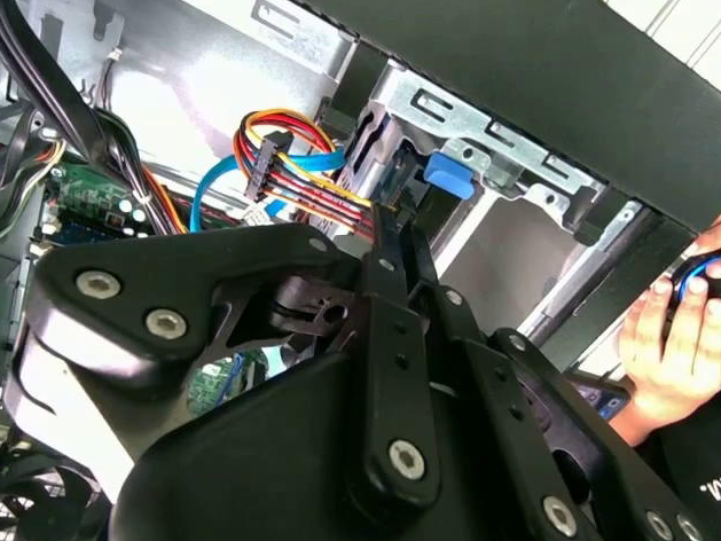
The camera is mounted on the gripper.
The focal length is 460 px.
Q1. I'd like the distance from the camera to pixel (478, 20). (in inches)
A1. Roughly 4.4 inches.

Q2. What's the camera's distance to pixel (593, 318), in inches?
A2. Pixel (593, 318) sits about 6.6 inches away.

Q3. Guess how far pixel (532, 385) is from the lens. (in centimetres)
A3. I'd estimate 10.8 centimetres.

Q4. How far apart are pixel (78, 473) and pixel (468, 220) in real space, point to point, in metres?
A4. Around 0.353 metres, point to point.

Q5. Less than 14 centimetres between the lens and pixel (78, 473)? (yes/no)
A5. no

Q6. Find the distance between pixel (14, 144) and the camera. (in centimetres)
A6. Depth: 20.5 centimetres.

